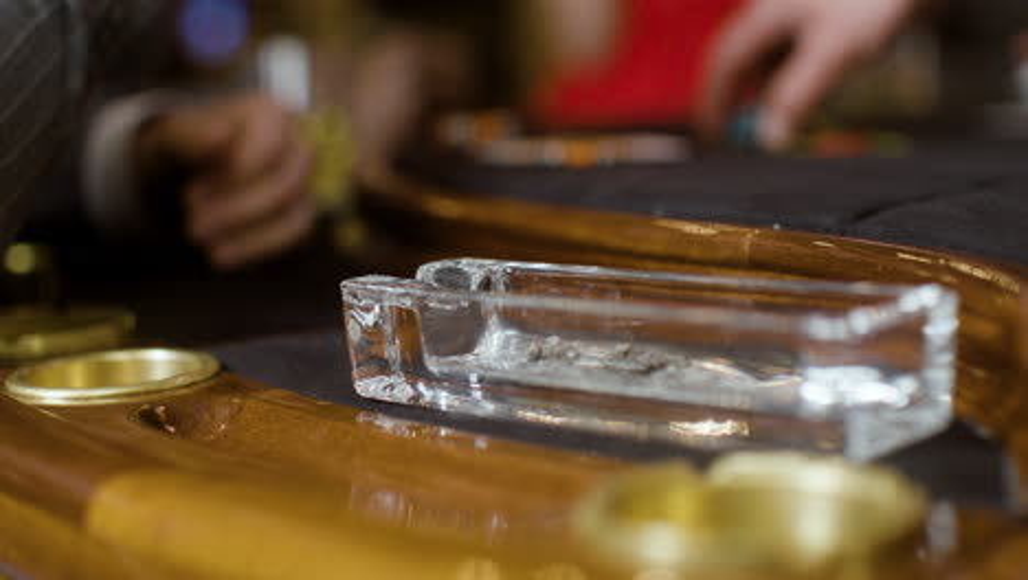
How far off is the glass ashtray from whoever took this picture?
45.6 centimetres
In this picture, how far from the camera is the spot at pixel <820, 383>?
42.7 centimetres
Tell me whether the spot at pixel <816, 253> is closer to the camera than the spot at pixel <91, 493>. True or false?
false
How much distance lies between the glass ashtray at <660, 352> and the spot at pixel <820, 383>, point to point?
4.8 centimetres
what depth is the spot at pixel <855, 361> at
41.9 centimetres
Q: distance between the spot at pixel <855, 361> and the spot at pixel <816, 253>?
9.6 centimetres
